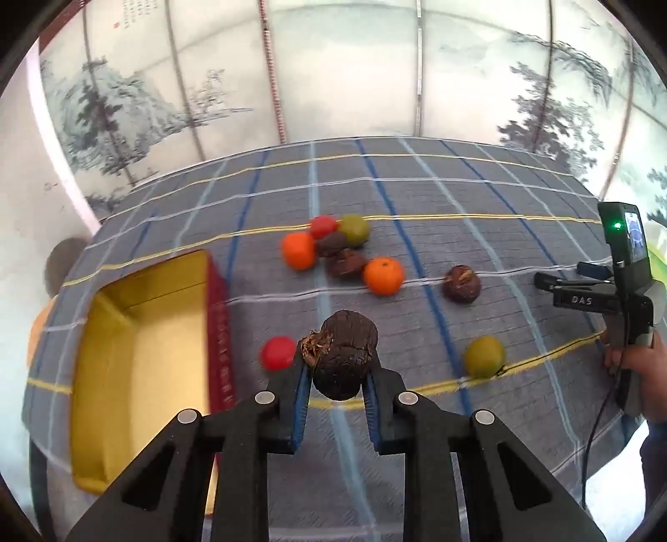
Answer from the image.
The spot at (208, 354) lies at roughly 16.6 cm from the camera.
Of the spot at (347, 355) and the spot at (211, 401), the lower depth value goes to the spot at (347, 355).
Along the camera's viewing axis, the spot at (447, 310) is 22.1 cm out.
From where the picture was taken, the spot at (236, 332) is about 22.0 cm away.
